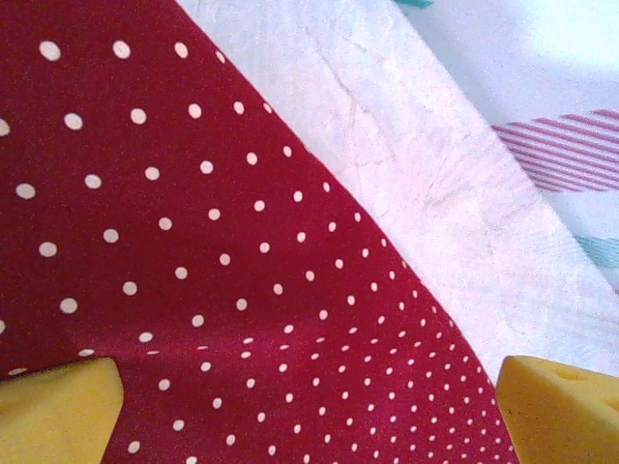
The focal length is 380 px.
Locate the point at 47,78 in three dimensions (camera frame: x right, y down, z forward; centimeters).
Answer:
(-5.2, -3.1, 7.6)

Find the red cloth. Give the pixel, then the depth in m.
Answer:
[193,242], 0.097 m

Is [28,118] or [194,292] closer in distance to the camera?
[28,118]

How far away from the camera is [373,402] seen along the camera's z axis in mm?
148

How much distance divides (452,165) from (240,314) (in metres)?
0.13

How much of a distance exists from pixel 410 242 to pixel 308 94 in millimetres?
79

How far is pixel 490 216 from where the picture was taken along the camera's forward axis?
208 millimetres

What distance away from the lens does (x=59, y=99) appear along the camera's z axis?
77 millimetres

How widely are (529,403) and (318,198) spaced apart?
0.244 feet

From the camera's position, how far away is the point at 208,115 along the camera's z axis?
0.309ft

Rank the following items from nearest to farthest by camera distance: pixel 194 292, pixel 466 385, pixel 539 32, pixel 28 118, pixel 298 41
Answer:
pixel 28 118 → pixel 194 292 → pixel 298 41 → pixel 539 32 → pixel 466 385

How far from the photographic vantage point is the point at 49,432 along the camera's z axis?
69 mm

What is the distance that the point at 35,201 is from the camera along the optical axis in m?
0.08

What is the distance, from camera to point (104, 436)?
87 mm

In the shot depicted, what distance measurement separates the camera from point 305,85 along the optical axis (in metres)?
0.12

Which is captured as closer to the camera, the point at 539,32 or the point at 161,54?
the point at 161,54

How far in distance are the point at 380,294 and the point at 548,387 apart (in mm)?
68

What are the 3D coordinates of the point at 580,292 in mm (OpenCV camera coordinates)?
(237, 51, 322)
